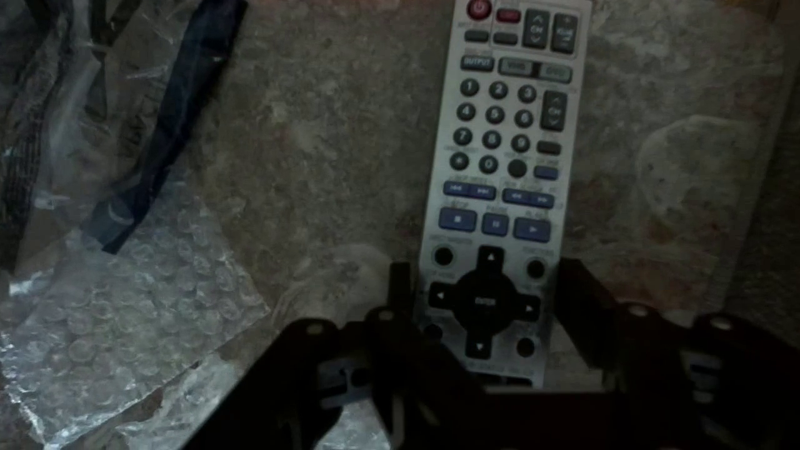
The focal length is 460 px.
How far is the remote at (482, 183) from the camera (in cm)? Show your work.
Actual span ≈ 4.9 cm
Edge pixels: (430, 177), (568, 195)
Span in the image = sqrt((568 - 430)^2 + (195 - 177)^2) = 139 px
Depth = focal length * actual span / span in the image = 460 * 4.9 / 139 = 16.2 cm
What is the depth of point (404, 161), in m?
0.187
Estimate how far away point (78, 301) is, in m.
0.193
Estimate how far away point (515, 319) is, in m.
0.159
